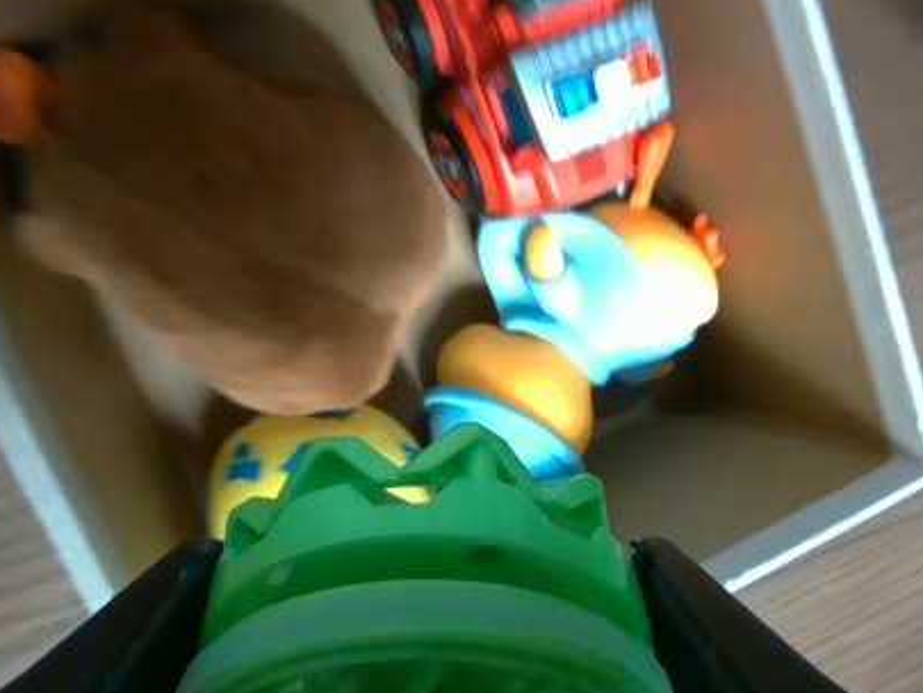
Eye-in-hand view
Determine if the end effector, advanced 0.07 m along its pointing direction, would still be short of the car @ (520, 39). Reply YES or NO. YES
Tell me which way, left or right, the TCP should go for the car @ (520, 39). right
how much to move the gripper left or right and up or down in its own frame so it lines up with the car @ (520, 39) right: 0.028 m, up: 0.053 m
